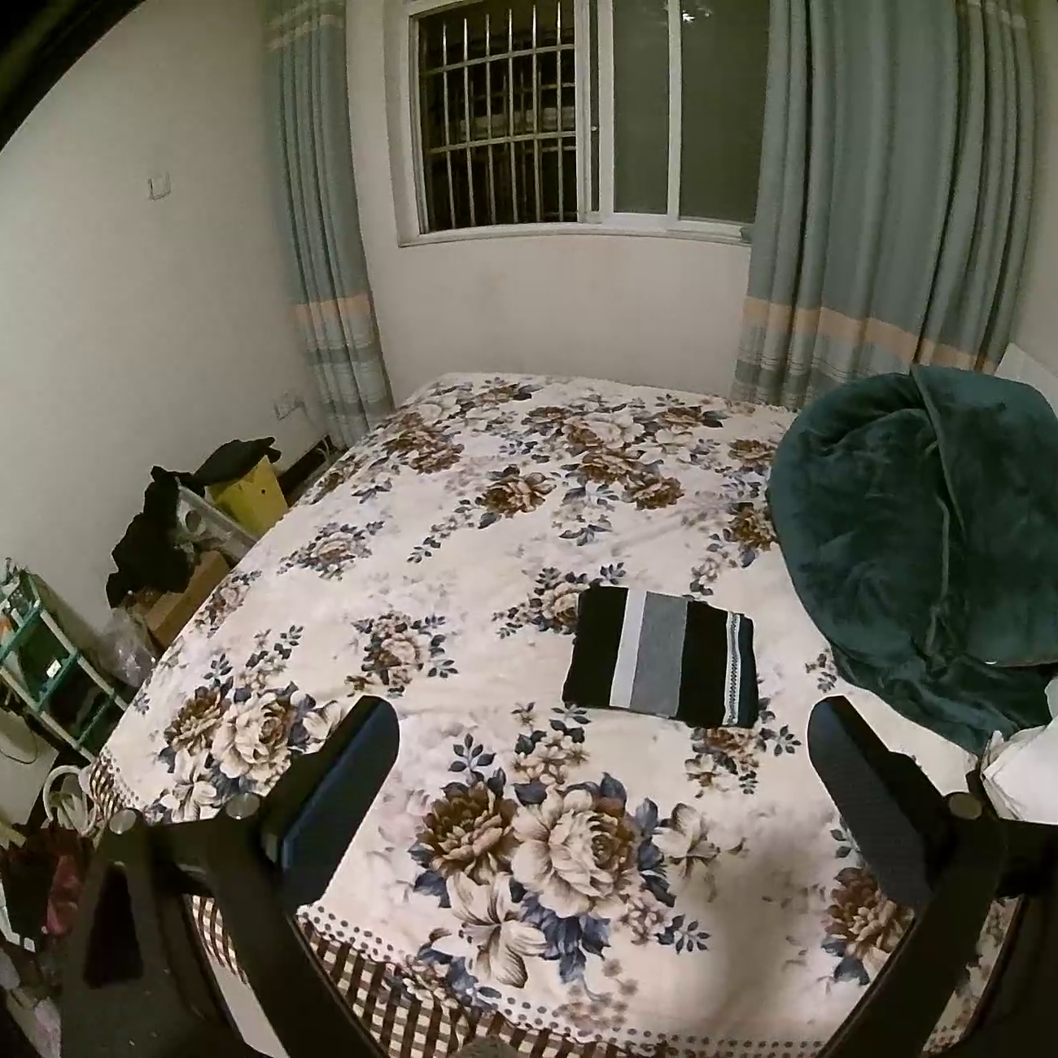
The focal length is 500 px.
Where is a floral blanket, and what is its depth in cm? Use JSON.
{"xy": [553, 876], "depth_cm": 54.0}
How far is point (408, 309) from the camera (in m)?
1.768
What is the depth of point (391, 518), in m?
1.022
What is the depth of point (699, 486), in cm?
109.6
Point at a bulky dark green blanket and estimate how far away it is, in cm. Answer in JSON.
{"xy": [1019, 578], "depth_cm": 59.6}
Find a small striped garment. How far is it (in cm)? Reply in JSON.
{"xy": [657, 655], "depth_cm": 79.3}
